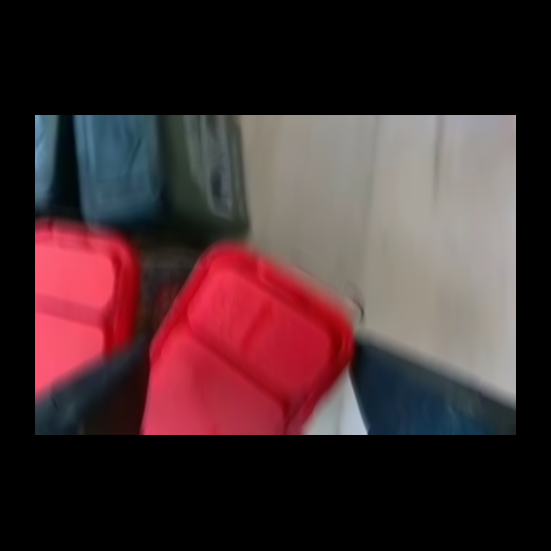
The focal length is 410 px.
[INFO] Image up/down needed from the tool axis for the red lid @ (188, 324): Up.
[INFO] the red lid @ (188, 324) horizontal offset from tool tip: 1.7 cm left.
